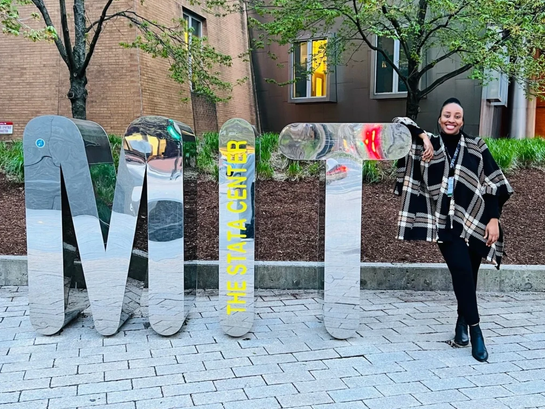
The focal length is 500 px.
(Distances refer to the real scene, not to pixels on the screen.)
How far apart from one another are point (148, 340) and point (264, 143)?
6.36m

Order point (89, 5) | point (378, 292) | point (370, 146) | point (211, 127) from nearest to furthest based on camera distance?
1. point (370, 146)
2. point (378, 292)
3. point (89, 5)
4. point (211, 127)

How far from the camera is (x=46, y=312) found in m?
3.94

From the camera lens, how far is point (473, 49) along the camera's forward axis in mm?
8383

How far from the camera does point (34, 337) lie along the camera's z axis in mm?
3945

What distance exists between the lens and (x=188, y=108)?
14130mm

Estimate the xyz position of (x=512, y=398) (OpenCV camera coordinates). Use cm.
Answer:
(145, 118, 302)

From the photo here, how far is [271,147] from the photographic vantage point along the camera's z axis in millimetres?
9843

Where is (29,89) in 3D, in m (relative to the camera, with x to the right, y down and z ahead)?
(-6.19, -2.93, 12.67)

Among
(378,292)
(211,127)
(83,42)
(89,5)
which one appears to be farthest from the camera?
(211,127)

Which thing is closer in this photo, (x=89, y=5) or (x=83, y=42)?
(x=83, y=42)

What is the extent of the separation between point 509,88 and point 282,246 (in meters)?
15.2

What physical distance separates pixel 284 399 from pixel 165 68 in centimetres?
1147

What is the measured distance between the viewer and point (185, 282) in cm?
422

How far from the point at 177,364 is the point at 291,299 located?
5.52ft

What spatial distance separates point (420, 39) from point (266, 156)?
3718mm

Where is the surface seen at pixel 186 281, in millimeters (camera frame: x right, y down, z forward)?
(-730, 657, 4246)

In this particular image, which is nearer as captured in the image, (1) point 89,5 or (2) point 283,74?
(1) point 89,5

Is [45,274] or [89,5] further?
[89,5]

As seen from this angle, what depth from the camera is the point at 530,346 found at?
3816mm

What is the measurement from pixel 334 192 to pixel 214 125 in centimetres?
1194

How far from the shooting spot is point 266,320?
4.37 metres

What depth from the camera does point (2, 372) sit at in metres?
3.34
